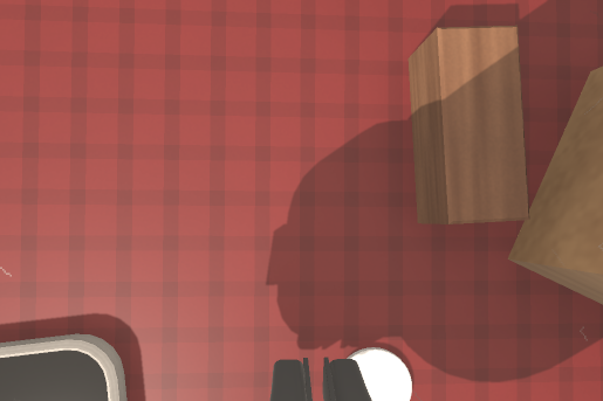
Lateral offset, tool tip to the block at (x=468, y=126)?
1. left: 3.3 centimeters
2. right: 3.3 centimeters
2
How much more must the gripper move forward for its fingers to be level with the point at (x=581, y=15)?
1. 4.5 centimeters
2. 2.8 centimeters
1
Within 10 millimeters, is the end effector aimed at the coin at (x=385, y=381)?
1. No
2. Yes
1
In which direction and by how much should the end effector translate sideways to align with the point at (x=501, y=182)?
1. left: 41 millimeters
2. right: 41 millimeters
2
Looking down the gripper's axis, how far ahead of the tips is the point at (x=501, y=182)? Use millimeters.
9 millimeters
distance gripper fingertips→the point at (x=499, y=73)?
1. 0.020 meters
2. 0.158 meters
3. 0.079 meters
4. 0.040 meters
3
